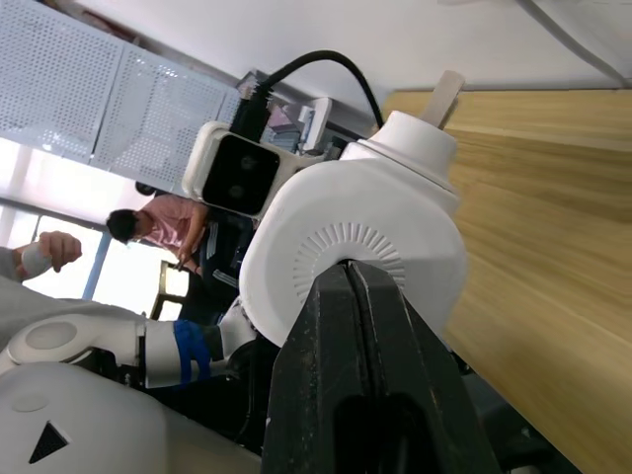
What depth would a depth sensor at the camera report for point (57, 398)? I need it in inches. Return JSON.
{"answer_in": 9.6}
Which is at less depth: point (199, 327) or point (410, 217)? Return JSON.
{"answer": "point (410, 217)"}
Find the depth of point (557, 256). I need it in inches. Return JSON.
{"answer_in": 13.6}
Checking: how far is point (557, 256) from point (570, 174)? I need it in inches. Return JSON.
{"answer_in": 3.1}
